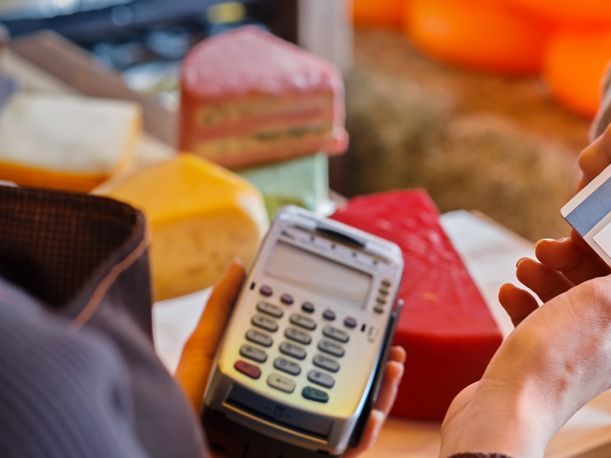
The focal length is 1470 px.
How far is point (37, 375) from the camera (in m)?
0.543
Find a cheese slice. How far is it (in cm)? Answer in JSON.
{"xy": [194, 221], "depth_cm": 116.9}
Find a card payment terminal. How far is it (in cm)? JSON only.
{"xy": [303, 346], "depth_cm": 88.6}
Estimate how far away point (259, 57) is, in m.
1.408
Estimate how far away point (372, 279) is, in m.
0.920
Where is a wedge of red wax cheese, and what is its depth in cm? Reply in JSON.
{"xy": [429, 303], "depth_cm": 101.9}
